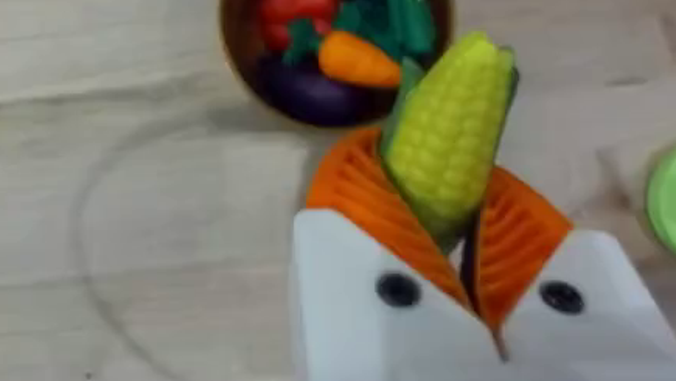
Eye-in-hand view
The range from the camera to the bucket at (232, 22) is 14.9 in.
For the vegetable at (452, 115) versus the surface at (108, 89), the deeper object is the surface at (108, 89).
The surface at (372, 76) sits 14.6 in from the camera.
In camera coordinates, the surface at (580, 209) has a depth of 17.6 in.
Of the surface at (462, 142) and the surface at (431, 5), the shallower in depth is the surface at (462, 142).
